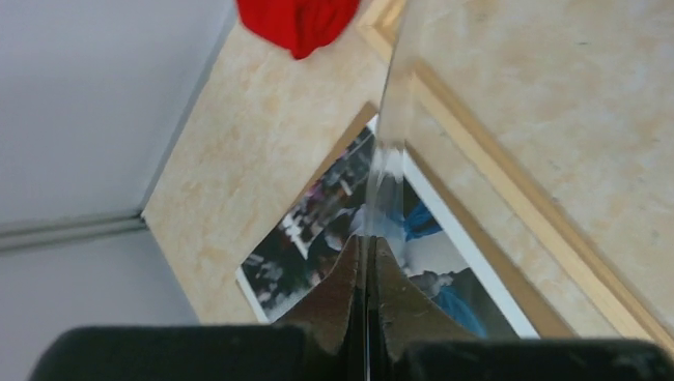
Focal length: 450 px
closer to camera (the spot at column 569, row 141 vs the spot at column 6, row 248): The spot at column 569, row 141
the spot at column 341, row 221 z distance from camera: 46.8 cm
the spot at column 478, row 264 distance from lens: 37.2 cm
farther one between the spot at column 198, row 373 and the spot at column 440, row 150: The spot at column 440, row 150
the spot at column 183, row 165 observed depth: 65.6 cm
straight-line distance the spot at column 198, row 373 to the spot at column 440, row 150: 37.0 cm
